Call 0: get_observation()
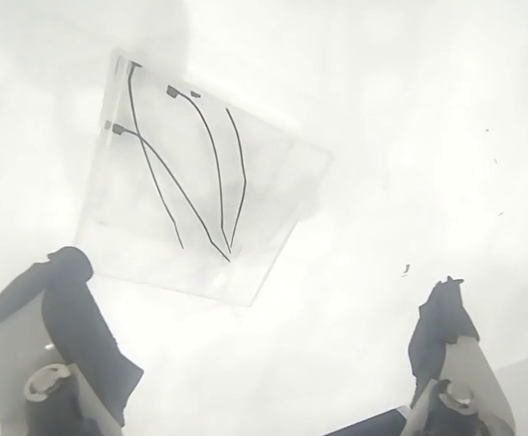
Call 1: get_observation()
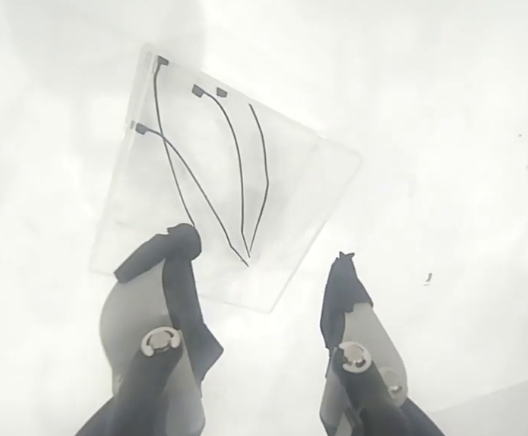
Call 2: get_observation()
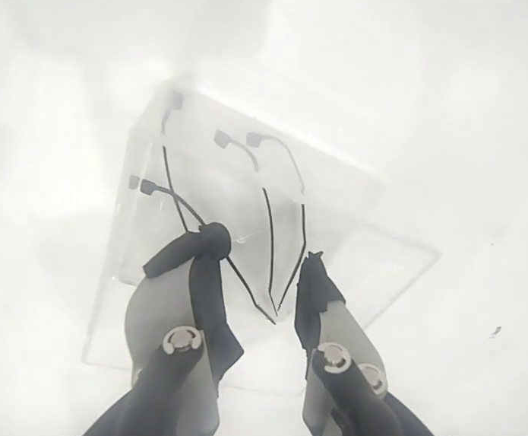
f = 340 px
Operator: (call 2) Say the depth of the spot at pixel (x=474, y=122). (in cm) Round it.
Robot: 13 cm
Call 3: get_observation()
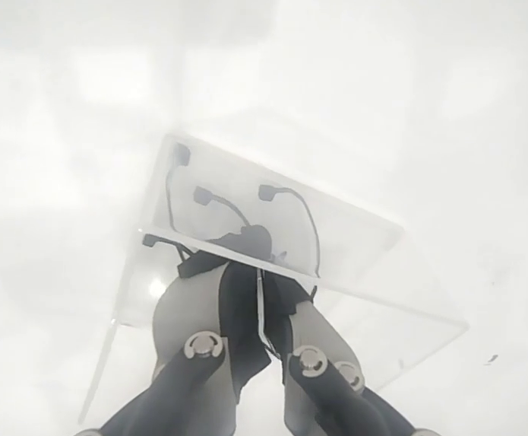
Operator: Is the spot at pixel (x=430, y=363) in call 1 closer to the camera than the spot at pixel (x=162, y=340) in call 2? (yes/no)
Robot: no
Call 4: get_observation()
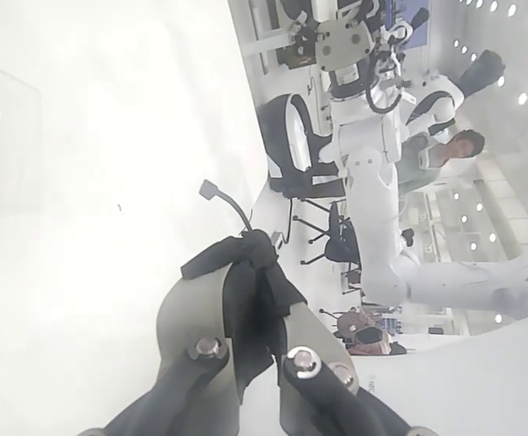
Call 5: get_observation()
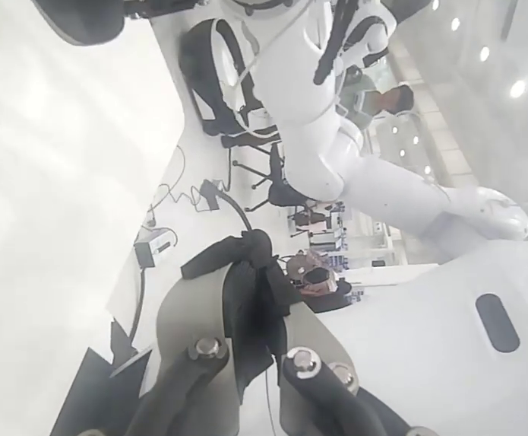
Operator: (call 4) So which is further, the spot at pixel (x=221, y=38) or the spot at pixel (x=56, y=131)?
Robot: the spot at pixel (x=221, y=38)
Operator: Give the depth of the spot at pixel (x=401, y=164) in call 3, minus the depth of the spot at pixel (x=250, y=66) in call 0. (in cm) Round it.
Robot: -6 cm
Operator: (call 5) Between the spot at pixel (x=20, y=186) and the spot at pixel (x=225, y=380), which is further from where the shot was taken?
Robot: the spot at pixel (x=20, y=186)
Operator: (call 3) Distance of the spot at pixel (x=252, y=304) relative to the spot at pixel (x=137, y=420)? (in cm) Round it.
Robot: 6 cm
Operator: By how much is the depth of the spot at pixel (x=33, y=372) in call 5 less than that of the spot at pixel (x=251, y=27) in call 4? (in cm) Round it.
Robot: 248 cm
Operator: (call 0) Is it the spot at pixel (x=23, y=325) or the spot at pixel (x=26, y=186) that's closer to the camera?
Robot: the spot at pixel (x=23, y=325)
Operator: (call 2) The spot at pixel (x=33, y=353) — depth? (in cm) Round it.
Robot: 18 cm
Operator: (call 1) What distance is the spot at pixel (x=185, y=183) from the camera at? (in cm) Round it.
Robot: 18 cm
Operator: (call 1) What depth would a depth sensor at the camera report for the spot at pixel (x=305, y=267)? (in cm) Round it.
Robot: 22 cm
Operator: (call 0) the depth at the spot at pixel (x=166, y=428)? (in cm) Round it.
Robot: 28 cm
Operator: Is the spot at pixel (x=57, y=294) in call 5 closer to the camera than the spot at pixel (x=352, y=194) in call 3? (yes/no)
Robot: no
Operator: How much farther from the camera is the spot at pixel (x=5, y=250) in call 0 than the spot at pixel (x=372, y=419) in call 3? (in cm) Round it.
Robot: 12 cm
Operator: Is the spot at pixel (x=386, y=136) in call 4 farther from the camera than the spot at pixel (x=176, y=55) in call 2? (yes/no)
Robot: yes
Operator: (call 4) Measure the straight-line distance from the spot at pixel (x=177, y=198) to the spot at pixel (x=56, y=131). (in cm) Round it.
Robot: 19 cm
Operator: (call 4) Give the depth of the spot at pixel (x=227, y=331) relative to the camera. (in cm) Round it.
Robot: 10 cm
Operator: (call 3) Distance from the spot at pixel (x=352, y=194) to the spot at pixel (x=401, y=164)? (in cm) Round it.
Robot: 2 cm
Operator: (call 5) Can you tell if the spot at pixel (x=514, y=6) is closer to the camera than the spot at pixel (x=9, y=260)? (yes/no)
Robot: no
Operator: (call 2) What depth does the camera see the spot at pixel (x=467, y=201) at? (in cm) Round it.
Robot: 15 cm
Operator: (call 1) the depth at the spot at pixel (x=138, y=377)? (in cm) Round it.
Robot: 8 cm
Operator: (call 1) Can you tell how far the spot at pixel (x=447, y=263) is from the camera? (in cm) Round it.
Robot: 25 cm
